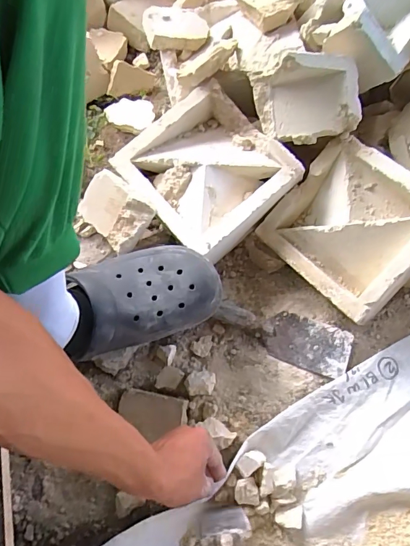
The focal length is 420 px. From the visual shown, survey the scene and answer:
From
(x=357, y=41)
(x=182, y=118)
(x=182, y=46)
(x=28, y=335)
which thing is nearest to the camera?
(x=28, y=335)

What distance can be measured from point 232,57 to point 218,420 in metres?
0.547

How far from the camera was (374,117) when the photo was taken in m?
0.697

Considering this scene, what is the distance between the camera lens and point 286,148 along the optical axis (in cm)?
58.6

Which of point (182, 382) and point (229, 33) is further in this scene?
point (229, 33)

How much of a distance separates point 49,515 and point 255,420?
0.911 feet

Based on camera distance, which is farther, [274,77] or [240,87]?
[240,87]

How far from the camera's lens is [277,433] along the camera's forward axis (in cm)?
55.8

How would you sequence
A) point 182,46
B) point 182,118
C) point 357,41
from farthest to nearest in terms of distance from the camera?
point 182,46 → point 182,118 → point 357,41

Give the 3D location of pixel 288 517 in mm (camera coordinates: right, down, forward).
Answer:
(103, 299, 531)

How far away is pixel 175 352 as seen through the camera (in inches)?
23.63

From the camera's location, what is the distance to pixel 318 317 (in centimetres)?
61.0

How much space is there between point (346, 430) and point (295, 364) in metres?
0.105

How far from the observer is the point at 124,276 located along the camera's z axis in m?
0.515

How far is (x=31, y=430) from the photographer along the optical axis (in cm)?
31.7

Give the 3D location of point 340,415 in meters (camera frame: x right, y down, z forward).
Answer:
(0.182, 0.191, 0.570)

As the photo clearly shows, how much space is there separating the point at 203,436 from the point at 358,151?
0.420 m

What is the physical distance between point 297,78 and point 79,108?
1.285ft

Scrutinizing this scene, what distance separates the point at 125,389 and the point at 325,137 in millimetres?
449

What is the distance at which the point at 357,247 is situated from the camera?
0.580 meters

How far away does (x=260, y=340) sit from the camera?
0.604 meters

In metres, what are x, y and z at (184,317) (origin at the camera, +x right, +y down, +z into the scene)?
(-0.024, 0.052, 0.508)

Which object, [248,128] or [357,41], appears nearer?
[357,41]
